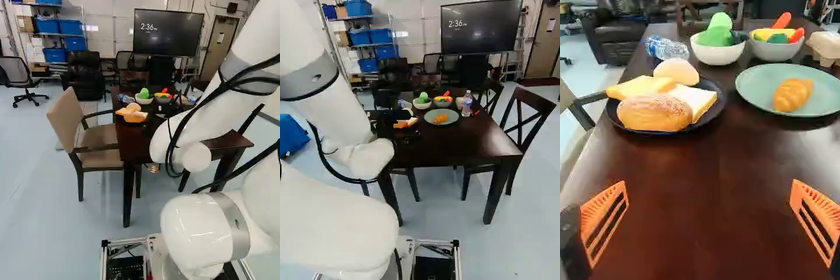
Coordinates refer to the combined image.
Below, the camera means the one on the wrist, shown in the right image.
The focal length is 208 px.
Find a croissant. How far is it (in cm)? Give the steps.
Position in the image: (794, 94)
Opposite edges: (774, 95), (810, 95)
Size in pixels = 810 − 774 = 36 px
True size ≈ 7.5 cm
Depth = focal length × true size ÷ size in pixels = 208 × 7.5 ÷ 36 = 43.3 cm
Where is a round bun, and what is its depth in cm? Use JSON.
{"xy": [676, 71], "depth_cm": 48.9}
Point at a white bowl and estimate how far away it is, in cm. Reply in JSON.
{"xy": [718, 54], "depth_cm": 57.6}
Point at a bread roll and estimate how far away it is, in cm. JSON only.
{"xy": [654, 112], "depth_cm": 34.1}
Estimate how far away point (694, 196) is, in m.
0.283
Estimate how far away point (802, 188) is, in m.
0.162
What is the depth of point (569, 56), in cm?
273.3
